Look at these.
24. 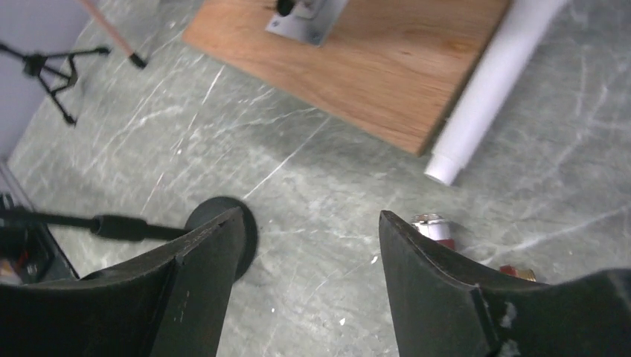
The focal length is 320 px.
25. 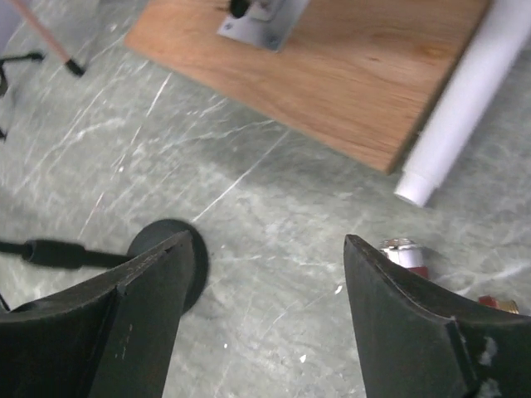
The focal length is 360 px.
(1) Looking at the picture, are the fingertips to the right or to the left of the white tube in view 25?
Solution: left
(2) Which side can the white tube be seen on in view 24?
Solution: right
